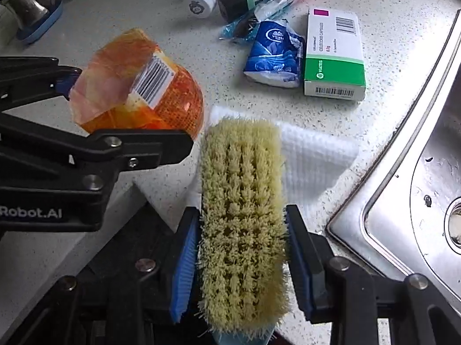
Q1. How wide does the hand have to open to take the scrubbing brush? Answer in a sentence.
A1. The width of the scrubbing brush is 3.2 cm.

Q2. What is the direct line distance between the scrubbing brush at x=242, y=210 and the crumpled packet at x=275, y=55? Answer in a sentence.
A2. Measured point to point, the scrubbing brush and the crumpled packet are 18.7 cm apart.

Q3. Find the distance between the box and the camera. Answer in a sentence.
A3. The box sits 23.1 cm from the camera.

